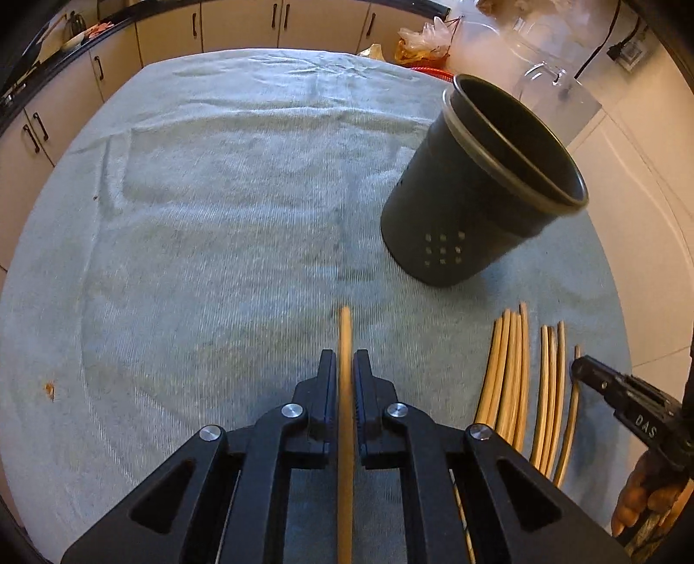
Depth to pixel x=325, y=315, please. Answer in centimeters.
12.0
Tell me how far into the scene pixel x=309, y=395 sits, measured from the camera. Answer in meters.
0.085
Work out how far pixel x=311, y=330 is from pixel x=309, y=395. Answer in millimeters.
36
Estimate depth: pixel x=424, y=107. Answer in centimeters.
22.1
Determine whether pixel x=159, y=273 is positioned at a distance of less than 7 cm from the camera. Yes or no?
no
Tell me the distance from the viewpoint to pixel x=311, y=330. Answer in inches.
4.6
